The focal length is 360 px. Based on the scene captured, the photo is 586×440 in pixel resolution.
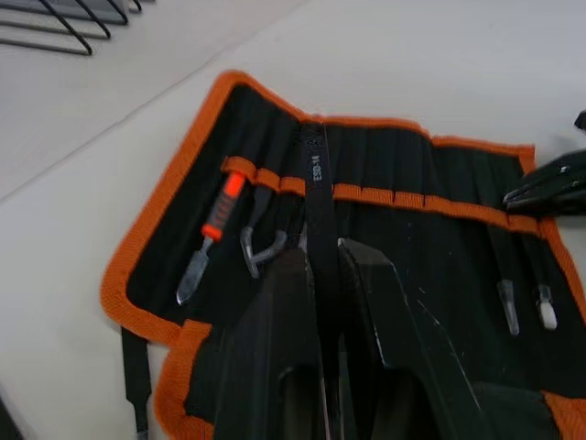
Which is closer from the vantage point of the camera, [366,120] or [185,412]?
[185,412]

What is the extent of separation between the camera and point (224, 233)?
18.1 cm

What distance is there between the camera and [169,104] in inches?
10.01

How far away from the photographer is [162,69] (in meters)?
0.286

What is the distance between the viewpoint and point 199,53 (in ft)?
1.000

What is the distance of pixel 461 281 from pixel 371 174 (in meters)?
0.076

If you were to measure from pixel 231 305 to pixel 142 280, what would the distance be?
4.2 cm

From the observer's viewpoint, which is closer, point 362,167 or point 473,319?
point 473,319

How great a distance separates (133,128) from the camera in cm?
23.6

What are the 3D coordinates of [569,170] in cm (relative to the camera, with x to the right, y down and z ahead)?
(14.6, -2.5, 18.8)

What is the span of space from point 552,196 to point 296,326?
0.185 m

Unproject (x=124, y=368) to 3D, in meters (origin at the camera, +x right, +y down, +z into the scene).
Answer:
(-0.067, 0.059, 0.141)

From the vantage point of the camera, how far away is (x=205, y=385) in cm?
13.8

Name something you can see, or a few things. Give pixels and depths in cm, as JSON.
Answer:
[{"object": "tweezer", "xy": [316, 211], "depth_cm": 10.0}]

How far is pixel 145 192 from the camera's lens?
0.198 metres

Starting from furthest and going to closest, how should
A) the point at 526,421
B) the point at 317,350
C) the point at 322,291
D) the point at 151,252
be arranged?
the point at 151,252
the point at 526,421
the point at 322,291
the point at 317,350

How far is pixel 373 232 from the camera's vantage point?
0.622 ft

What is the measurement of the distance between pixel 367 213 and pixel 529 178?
0.094 meters
